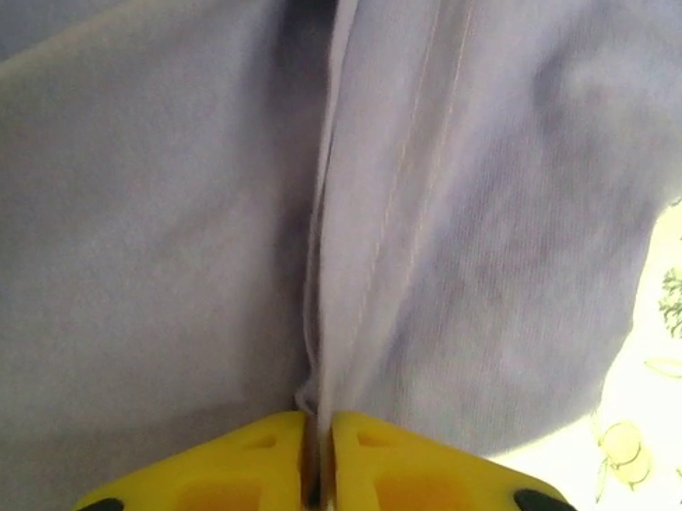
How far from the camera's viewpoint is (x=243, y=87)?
0.395ft

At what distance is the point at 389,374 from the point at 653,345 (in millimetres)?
65

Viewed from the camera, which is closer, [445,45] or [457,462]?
[457,462]

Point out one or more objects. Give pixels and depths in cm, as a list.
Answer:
- t-shirt (109,252): 10.9 cm

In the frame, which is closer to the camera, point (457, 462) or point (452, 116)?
point (457, 462)

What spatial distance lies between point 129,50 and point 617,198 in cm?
11.7

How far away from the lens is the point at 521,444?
11.7cm

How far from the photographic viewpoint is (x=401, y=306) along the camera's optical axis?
0.116m

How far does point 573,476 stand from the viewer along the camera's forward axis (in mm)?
120

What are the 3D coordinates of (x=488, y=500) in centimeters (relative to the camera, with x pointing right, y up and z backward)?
(1.7, -2.8, -6.5)

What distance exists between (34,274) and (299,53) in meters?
0.076

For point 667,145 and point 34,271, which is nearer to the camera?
point 34,271

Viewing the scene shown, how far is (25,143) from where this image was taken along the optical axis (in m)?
0.105

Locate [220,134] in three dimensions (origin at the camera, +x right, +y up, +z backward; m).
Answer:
(-0.027, 0.027, -0.117)

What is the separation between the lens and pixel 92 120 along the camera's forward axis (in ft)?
0.359

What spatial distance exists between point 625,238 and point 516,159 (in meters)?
0.032

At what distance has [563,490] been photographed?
0.119 meters

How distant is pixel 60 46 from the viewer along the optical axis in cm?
10.8
